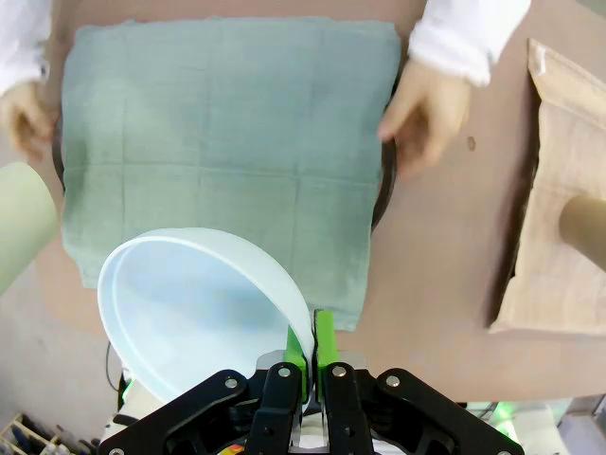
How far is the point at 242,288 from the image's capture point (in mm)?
155

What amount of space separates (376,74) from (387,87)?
18mm

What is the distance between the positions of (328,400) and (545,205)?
39.0cm

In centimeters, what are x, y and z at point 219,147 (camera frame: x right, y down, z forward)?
(-9.3, -9.6, 36.3)

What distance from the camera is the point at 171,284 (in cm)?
15.7

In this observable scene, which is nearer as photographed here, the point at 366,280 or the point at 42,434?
the point at 366,280

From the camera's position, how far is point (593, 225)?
27.4cm

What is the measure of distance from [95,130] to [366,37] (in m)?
0.344

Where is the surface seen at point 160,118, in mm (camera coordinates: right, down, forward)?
(-166, -135, 359)

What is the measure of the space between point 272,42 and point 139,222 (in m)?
0.264

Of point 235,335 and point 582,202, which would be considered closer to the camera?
point 235,335

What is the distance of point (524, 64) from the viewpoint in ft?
1.009

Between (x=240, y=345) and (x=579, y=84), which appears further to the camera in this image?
(x=579, y=84)

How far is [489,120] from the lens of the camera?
1.090ft

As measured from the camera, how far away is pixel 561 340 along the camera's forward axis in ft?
1.312

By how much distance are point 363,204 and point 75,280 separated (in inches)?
17.07

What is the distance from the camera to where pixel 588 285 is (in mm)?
363

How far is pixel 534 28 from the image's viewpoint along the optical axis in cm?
29.1

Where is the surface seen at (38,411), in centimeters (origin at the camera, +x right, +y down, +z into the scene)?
(-227.3, 151.7, 200.5)

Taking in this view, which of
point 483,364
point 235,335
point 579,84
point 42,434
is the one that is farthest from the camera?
point 42,434

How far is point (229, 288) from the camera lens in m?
0.157

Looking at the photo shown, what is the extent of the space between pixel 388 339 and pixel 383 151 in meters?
0.236

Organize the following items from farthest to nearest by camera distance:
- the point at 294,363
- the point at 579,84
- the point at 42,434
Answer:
the point at 42,434
the point at 579,84
the point at 294,363
